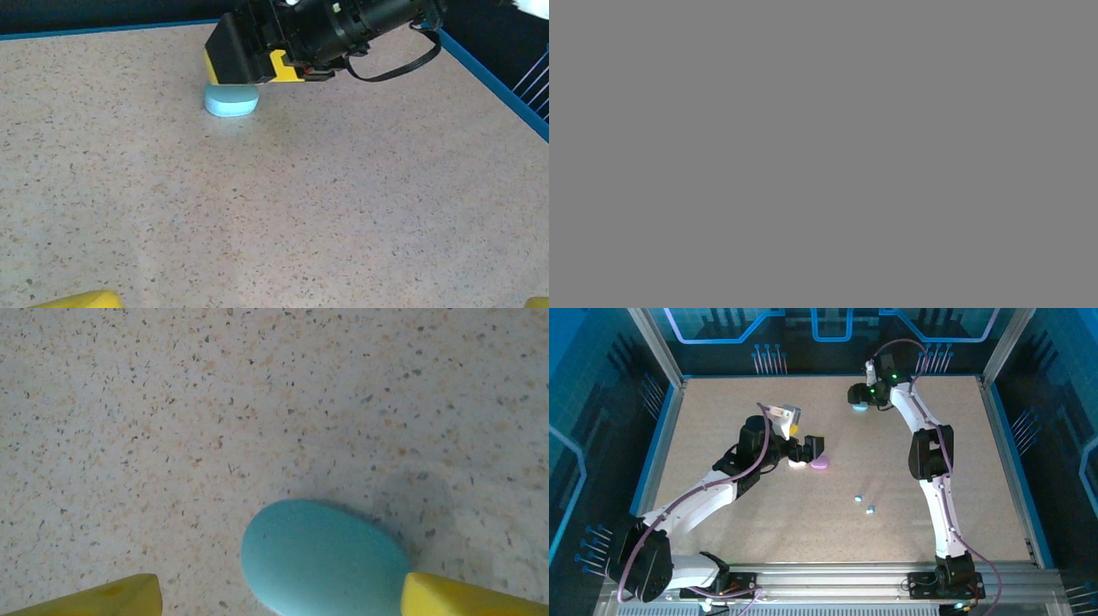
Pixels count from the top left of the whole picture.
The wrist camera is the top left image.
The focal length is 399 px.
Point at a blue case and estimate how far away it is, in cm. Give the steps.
Location: (231, 100)
Endpoints: (204, 99), (257, 101)
Size in pixels = √((257 − 204)² + (101 − 99)²) = 53 px
True size ≈ 5.5 cm
Distance = focal length × true size / size in pixels = 399 × 5.5 / 53 = 41.4 cm
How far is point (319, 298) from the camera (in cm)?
33.3
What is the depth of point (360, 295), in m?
0.348
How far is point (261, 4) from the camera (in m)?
0.320
